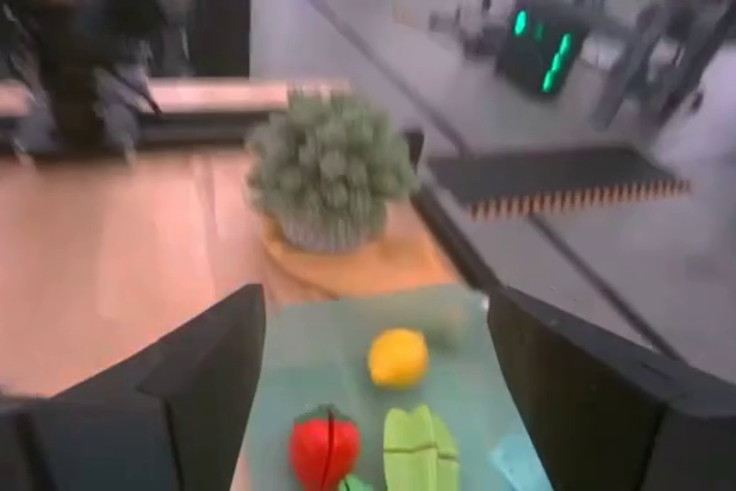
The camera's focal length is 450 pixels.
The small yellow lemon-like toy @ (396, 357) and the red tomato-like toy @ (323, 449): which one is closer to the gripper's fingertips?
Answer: the red tomato-like toy
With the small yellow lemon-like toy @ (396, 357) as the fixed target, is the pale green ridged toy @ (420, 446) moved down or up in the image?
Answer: up
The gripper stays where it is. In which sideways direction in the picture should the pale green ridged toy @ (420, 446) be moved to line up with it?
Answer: left
